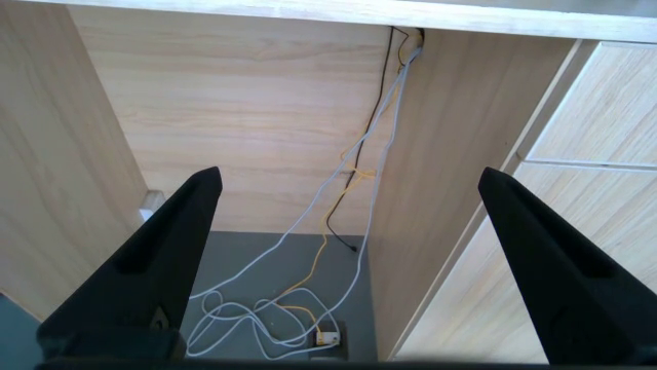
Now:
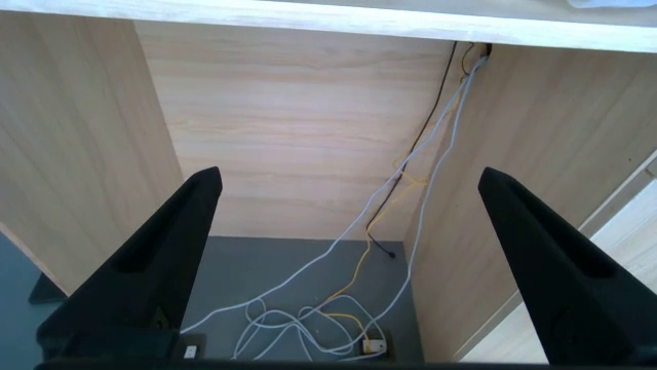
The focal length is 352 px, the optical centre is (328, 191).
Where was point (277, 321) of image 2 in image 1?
[232, 313]
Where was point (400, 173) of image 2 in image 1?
[353, 166]
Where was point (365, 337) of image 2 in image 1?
[318, 329]
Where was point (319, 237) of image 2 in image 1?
[279, 231]
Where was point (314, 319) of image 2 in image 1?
[270, 311]
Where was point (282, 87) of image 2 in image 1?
[226, 79]
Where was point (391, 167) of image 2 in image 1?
[340, 159]
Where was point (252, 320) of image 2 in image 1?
[207, 312]
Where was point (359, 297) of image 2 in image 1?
[317, 290]
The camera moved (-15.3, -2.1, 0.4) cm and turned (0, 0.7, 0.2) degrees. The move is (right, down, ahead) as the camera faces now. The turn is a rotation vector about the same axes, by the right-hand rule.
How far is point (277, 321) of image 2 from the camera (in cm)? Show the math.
Match in image 1: (232, 313)
Lens distortion: small
Without the rotation = (232, 313) rotated by (0, -0.7, -0.2) degrees = (228, 314)
Shift in x = 228 - 277 = -49 px
Pixels from centre = 228 - 328 = -100 px
Depth = (focal length · move right - pixels from centre · move ahead) / shift = (352 · (-15.3) - (-100) · 0.4) / (-49) = (-5385.6 - (-40)) / (-49) = -5345.6 / (-49) = 109.1 cm
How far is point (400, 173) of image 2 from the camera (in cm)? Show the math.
Match in image 1: (353, 166)
Lens distortion: small
Without the rotation = (353, 166) rotated by (0, -0.7, -0.2) degrees = (349, 166)
Shift in x = 349 - 400 = -51 px
Pixels from centre = 349 - 328 = 21 px
Depth = (focal length · move right - pixels from centre · move ahead) / shift = (352 · (-15.3) - 21 · 0.4) / (-51) = (-5385.6 - 8.4) / (-51) = -5394 / (-51) = 105.8 cm
